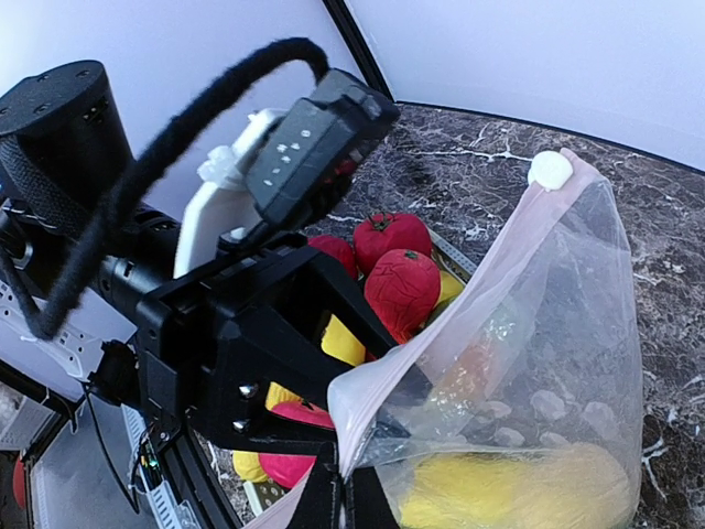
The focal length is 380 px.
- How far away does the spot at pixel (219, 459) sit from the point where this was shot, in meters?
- It's about 0.43 m away.
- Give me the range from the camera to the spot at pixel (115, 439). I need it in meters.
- Maybe 0.53 m.
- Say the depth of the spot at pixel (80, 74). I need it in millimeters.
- 112 mm.
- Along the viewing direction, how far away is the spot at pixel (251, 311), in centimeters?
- Its depth is about 12 cm.
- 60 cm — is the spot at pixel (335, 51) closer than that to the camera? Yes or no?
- No.
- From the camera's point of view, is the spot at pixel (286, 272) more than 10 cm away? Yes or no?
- Yes.
